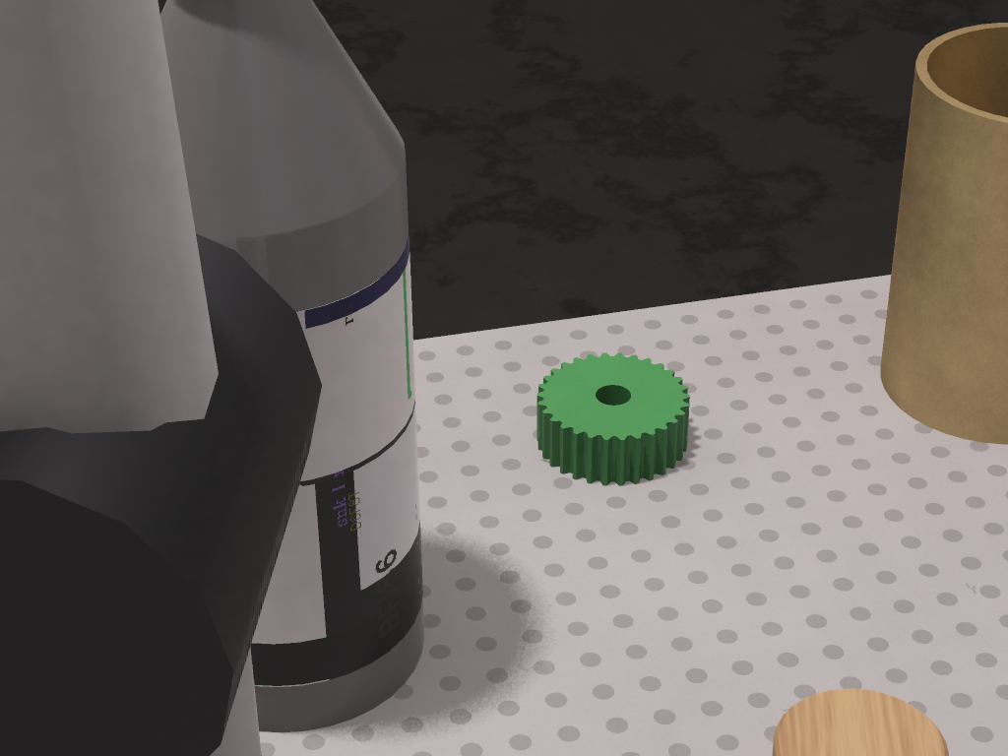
The estimated depth of the gear located at column 612, row 418 from the camera is 578mm.
The distance of the gear located at column 612, row 418 from the spot at pixel column 260, row 152 is about 188mm.
The depth of the spot at pixel column 64, row 453 is 274mm.
